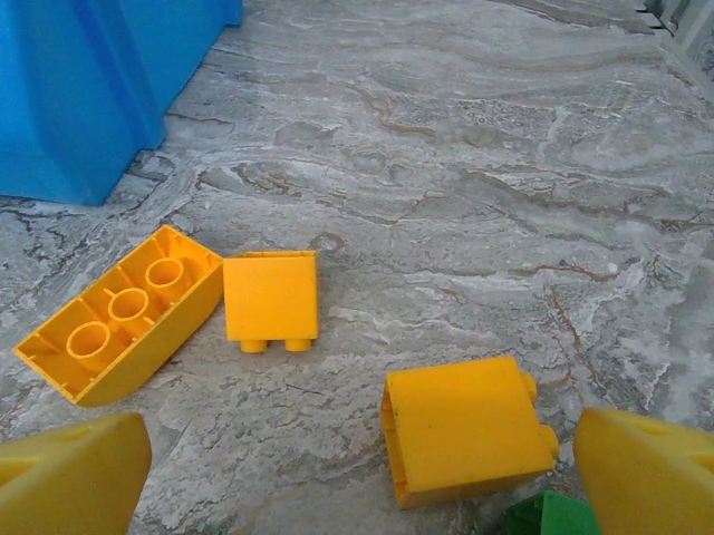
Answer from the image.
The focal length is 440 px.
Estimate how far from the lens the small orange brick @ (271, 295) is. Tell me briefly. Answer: Seen from the camera, the small orange brick @ (271, 295) lies at a depth of 14.8 cm.
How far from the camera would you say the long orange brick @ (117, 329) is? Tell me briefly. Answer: Along the camera's viewing axis, the long orange brick @ (117, 329) is 14.6 cm out.
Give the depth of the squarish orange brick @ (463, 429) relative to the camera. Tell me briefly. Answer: The camera is separated from the squarish orange brick @ (463, 429) by 11.5 cm.
